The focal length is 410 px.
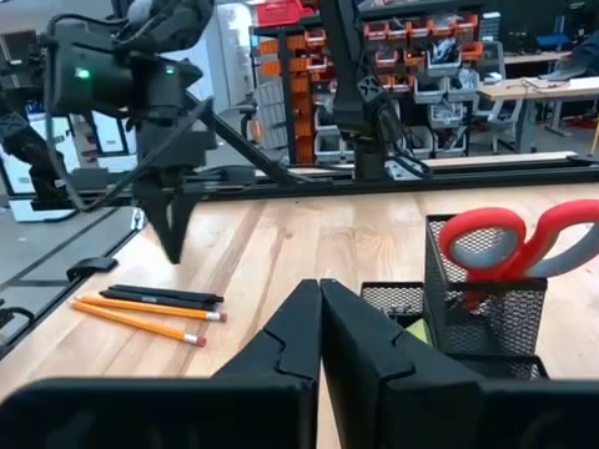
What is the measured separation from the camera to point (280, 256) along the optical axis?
49.8 cm

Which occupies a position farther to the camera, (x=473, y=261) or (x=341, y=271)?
(x=341, y=271)

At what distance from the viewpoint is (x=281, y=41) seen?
7.858ft

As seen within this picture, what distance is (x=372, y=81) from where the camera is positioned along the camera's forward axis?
612 mm

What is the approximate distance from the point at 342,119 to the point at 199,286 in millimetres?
347

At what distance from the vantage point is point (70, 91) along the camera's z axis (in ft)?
1.147

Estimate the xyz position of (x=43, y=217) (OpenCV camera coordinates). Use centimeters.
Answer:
(-215.1, -5.7, 323.6)

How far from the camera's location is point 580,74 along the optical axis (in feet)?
7.309

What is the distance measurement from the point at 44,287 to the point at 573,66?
10.407 ft

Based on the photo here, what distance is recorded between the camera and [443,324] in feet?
0.868

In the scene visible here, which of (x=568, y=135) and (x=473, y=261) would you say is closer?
(x=473, y=261)

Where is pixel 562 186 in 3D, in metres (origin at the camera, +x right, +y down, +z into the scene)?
(0.397, -0.058, 0.628)

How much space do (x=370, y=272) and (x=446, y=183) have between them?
28.7cm

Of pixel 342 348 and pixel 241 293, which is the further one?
pixel 241 293

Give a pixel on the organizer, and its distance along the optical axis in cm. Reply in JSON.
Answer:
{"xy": [476, 327], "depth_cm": 25.4}

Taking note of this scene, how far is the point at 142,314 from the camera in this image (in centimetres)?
40.2

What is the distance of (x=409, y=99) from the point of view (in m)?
2.158

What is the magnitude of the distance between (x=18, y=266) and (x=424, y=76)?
8.742 ft
